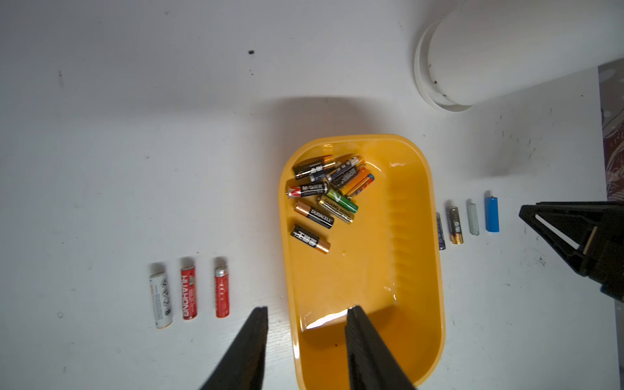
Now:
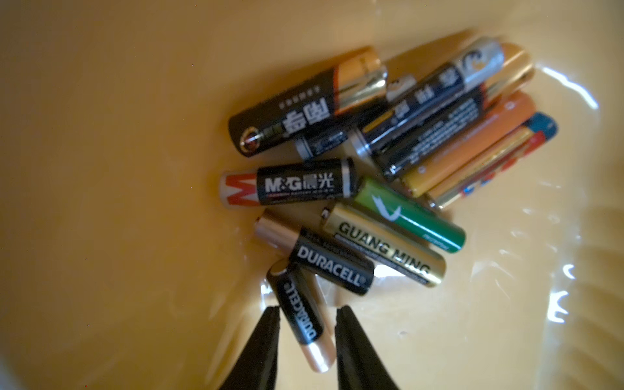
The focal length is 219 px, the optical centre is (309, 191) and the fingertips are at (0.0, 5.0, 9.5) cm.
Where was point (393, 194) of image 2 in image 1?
[337, 193]
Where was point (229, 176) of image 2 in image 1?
[291, 186]
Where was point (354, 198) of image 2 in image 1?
[327, 193]
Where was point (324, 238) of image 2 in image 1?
[318, 207]
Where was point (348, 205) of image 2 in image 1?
[325, 196]
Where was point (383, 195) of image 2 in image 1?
[335, 193]
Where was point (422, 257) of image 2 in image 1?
[347, 213]
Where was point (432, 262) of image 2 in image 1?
[350, 215]
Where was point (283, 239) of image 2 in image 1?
[305, 206]
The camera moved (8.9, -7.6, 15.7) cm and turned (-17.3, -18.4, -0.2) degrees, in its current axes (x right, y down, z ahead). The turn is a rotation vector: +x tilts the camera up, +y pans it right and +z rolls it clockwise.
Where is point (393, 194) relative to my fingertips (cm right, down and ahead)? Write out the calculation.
Match in image 1: (337, 193)
Lens distortion: small
With the camera's turn undone = (337, 193) rotated by (17.3, 18.4, 0.2) degrees = (418, 121)
Parallax in y = 121 - 194 = -73 px
Pixels from centre = 121 - 191 = -70 px
Depth = (focal length × move down - pixels from centre × move ahead) / parallax = (219 × (-7.6) - (-70) × 15.7) / (-73) = (-1664.4 - (-1099)) / (-73) = -565.4 / (-73) = 7.7 cm
Right of the camera = (x - centre x) × depth / focal length = (393 - 309) × 7.7 / 219 = 3.0 cm
Down from the camera = (y - centre y) × depth / focal length = (194 - 191) × 7.7 / 219 = 0.1 cm
From the fingertips = (right, down, depth) - fingertips = (3.0, 0.1, 7.7) - (0.0, 5.0, 9.5) = (3.0, -4.9, -1.8) cm
Is that point where the fingertips would close? no
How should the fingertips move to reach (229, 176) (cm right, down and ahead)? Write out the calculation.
Match in image 1: (291, 186)
Lens distortion: small
With the camera's turn undone = (291, 186) rotated by (17.3, 18.4, 0.2) degrees = (364, 116)
Parallax in x = 364 - 229 = 135 px
Pixels from centre = 364 - 309 = 55 px
Depth = (focal length × move right - pixels from centre × move ahead) / parallax = (219 × 8.9 - 55 × 15.7) / 135 = (1949.1 - 863.5) / 135 = 1085.6 / 135 = 8.0 cm
Right of the camera = (x - centre x) × depth / focal length = (229 - 309) × 8.0 / 219 = -2.9 cm
Down from the camera = (y - centre y) × depth / focal length = (176 - 191) × 8.0 / 219 = -0.5 cm
From the fingertips = (right, down, depth) - fingertips = (-2.9, -0.5, 8.0) - (0.0, 5.0, 9.5) = (-2.9, -5.5, -1.5) cm
Is that point where the fingertips would close? no
